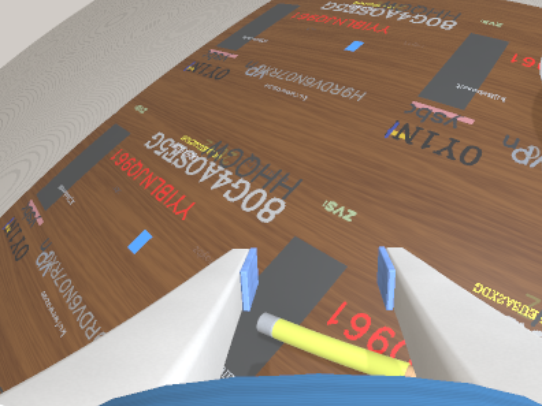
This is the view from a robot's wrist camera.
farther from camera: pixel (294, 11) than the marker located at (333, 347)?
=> Yep
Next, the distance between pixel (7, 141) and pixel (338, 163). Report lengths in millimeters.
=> 2432 millimetres
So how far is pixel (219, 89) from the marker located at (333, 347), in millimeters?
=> 282 millimetres
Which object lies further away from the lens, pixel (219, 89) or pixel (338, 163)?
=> Pixel (219, 89)
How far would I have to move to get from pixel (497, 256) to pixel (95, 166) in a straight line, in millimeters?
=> 346 millimetres
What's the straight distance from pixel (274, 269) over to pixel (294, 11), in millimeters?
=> 354 millimetres
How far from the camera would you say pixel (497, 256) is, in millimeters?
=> 193 millimetres
